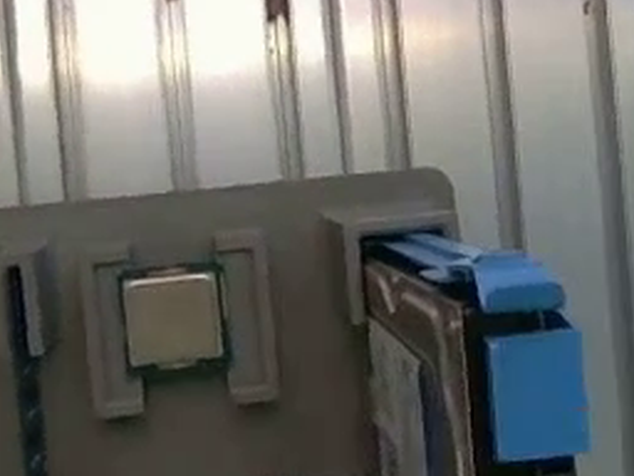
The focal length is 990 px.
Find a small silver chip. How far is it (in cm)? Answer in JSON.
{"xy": [172, 306], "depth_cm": 34.1}
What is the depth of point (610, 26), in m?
0.37
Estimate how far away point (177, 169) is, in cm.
36.4
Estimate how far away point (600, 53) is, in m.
0.38
